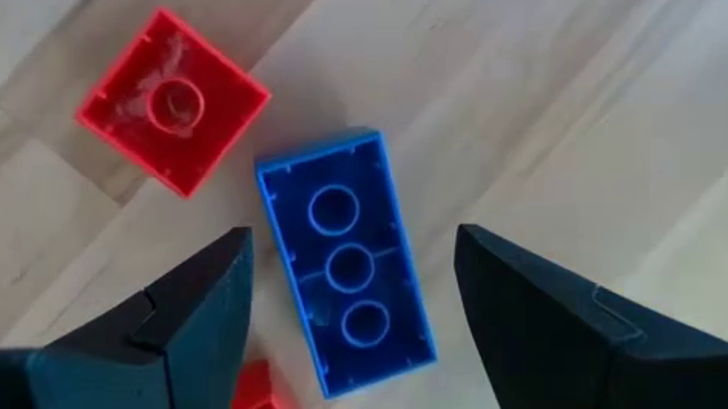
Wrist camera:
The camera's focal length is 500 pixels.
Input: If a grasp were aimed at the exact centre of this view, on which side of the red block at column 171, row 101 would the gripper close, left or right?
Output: Right.
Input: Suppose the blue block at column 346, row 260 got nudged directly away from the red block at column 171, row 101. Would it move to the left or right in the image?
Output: Right.
